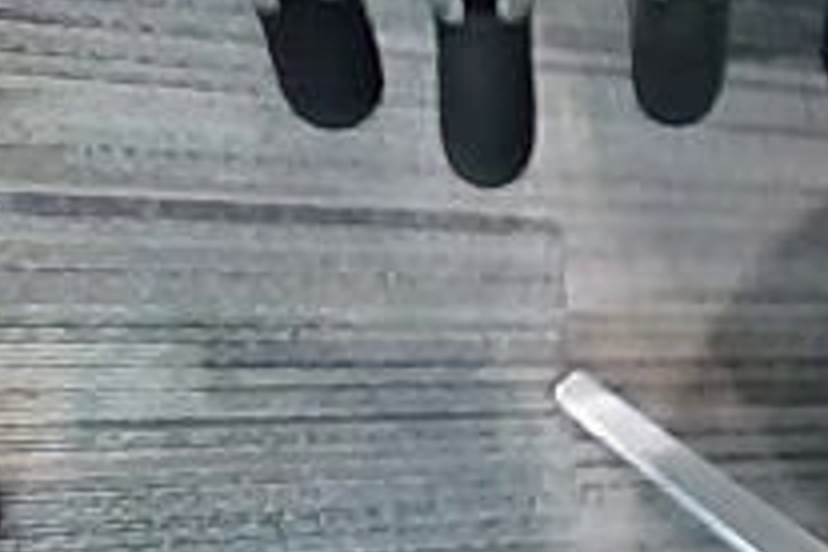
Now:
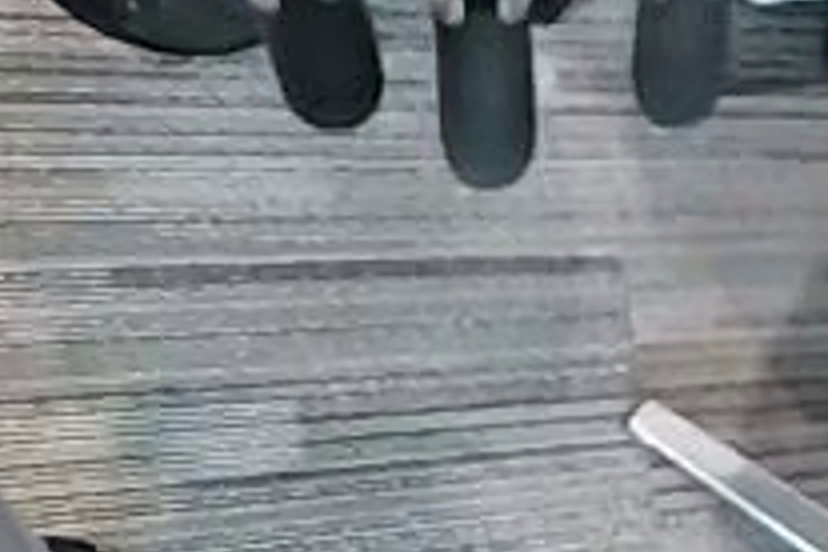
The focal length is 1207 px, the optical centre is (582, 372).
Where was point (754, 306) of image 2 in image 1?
[697, 281]
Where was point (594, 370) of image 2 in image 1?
[522, 334]
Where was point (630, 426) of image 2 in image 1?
[555, 395]
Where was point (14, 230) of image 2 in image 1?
out of view
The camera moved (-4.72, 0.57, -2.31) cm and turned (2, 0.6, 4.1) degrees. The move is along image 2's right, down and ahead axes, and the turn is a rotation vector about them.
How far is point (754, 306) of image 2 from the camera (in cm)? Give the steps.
Match in image 1: (697, 281)
Lens distortion: small
With the camera's turn undone = (697, 281) rotated by (-2, -0.6, -4.1) degrees = (679, 316)
Disparity in x = 679 - 754 = -75 px
Pixels from centre = 679 - 582 = 97 px
Depth = (focal length * move right - pixels from centre * move ahead) / disparity = (1207 * (-4.72) - 97 * (-2.31)) / (-75) = (-5697.04 - (-224.07)) / (-75) = -5472.97 / (-75) = 73.0 cm
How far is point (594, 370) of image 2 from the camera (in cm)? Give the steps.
Match in image 1: (522, 334)
Lens distortion: small
With the camera's turn undone = (522, 334) rotated by (-2, -0.6, -4.1) degrees = (508, 381)
Disparity in x = 508 - 594 = -86 px
Pixels from centre = 508 - 582 = -74 px
Depth = (focal length * move right - pixels from centre * move ahead) / disparity = (1207 * (-4.72) - (-74) * (-2.31)) / (-86) = (-5697.04 - 170.94) / (-86) = -5867.98 / (-86) = 68.2 cm
